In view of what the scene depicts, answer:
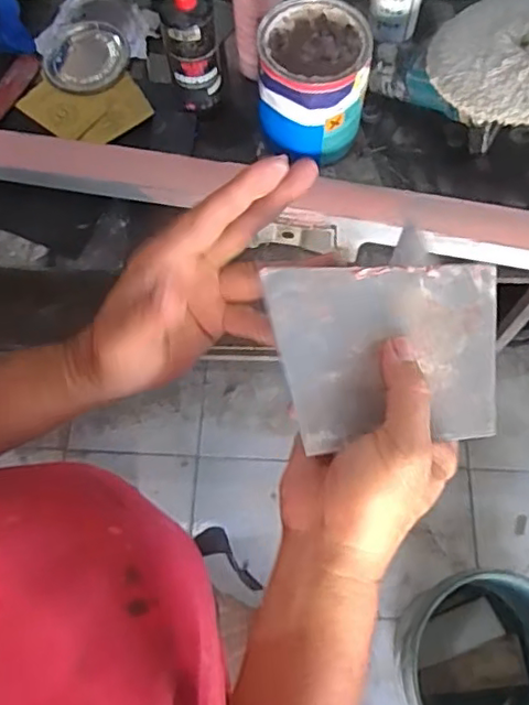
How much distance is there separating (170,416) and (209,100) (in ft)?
2.69

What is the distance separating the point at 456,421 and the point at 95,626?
0.707 feet

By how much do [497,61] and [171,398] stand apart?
107.9cm

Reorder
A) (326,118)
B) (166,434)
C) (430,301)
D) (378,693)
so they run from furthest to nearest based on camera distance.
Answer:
(166,434) > (378,693) > (326,118) > (430,301)

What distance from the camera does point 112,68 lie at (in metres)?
1.13

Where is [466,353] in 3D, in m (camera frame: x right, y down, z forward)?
(0.116, -0.002, 0.375)

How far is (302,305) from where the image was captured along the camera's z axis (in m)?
0.35

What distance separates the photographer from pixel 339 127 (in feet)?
3.12

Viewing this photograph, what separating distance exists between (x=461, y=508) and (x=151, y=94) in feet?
3.64

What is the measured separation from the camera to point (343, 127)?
0.95m

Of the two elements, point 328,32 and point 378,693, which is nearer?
point 328,32

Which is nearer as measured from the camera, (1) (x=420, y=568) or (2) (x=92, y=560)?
(2) (x=92, y=560)

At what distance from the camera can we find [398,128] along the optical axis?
1069mm

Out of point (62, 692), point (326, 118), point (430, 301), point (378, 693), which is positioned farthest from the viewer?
point (378, 693)

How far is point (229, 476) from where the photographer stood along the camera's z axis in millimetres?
1511

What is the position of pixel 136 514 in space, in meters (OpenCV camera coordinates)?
(-0.085, 0.105, 0.454)

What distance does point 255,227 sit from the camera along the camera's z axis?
37.3cm

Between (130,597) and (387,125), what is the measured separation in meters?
0.91

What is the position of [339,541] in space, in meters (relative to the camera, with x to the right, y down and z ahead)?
(0.037, 0.090, 0.336)

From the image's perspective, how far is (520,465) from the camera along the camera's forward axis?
1545 millimetres

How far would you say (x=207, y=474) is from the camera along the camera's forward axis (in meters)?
1.53

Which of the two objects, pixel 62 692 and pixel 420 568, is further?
pixel 420 568

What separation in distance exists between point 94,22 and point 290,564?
1.14 meters
